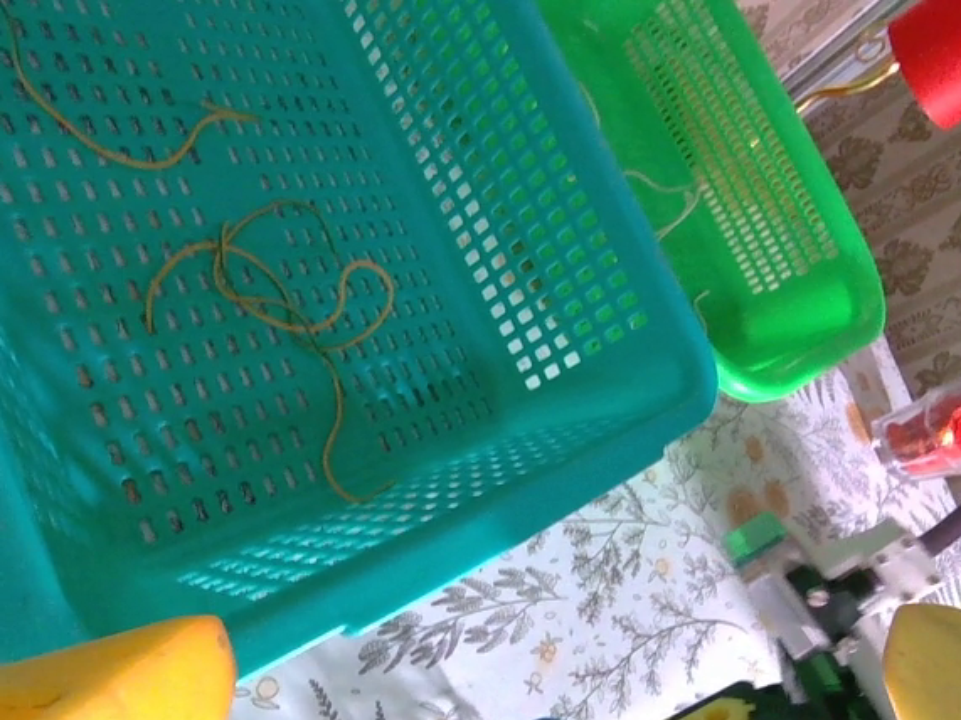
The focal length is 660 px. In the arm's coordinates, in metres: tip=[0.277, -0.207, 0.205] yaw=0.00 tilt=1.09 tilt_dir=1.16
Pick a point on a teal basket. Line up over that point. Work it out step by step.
Teal basket: at (536, 365)
Spot straight below the gripper: (231, 714)
Offset right in the image ≈ 0.106 m
Offset up in the image ≈ 0.165 m
Image right, in the arm's axes = (cos(yaw), sin(yaw)) = (cos(0.00), sin(0.00)) = (1.000, 0.000)
Image up, in the arm's axes = (-sin(yaw), cos(yaw)) = (0.000, 1.000)
Move = offset right × image right + offset up × image up = 0.106 × (1.000, 0.000) + 0.165 × (0.000, 1.000) = (0.106, 0.165) m
Target = tip + move = (0.277, -0.207) + (0.106, 0.165) = (0.383, -0.042) m
Distance to move = √(0.106² + 0.165²) = 0.196 m
Lined up to begin with (within 0.02 m)? 0.196 ≥ 0.02, so no
